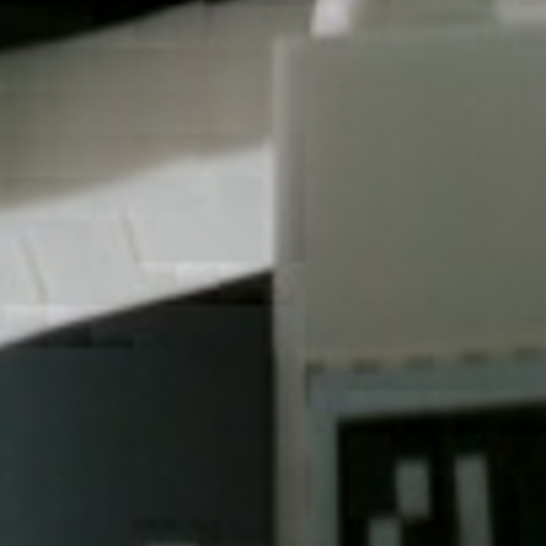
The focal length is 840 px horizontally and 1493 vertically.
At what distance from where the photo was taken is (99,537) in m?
0.275

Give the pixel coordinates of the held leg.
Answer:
(446,329)

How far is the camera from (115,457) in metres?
0.259

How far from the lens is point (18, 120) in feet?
0.625

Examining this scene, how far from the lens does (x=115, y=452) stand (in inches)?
10.16

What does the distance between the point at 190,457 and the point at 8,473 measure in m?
0.051

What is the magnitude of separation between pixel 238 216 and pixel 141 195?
19 millimetres

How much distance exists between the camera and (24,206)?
0.180m

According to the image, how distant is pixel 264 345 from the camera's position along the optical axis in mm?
239

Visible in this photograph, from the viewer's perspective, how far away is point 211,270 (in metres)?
0.183

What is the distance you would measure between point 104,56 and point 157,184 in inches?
1.06

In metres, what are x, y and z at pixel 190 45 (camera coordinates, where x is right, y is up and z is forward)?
(-0.018, 0.028, 0.187)

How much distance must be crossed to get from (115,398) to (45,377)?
0.018 metres

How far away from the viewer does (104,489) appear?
10.43 inches

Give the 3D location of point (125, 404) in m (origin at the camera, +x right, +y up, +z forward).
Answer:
(-0.041, -0.020, 0.249)
